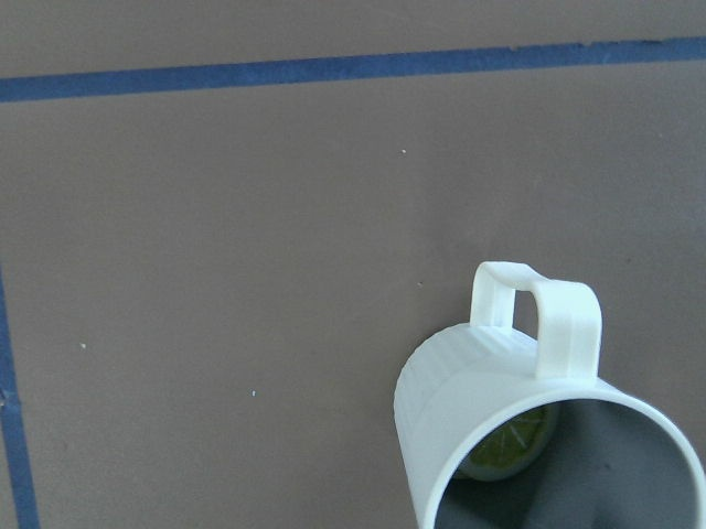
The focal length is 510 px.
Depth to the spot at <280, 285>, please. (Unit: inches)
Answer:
9 in.
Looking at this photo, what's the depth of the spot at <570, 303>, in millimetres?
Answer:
162 mm.
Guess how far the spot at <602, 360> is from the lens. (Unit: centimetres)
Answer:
24 cm.
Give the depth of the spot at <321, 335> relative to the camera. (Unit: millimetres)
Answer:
234 mm.
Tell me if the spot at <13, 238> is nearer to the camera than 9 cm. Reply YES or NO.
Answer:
NO.
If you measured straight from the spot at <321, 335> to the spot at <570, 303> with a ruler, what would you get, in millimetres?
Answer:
112 mm.
